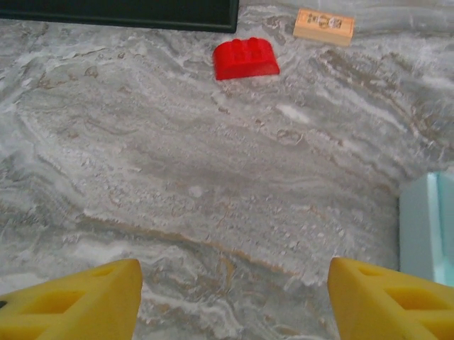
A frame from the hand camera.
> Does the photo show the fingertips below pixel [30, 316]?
No.
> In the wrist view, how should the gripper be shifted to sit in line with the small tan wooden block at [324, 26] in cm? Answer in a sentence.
Go 9.4 cm to the right and 8.3 cm up.
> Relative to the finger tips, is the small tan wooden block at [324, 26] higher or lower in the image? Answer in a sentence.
The small tan wooden block at [324, 26] is higher in the image.
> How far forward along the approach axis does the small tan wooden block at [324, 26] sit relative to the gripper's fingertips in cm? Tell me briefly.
25.7 cm in the pointing direction.
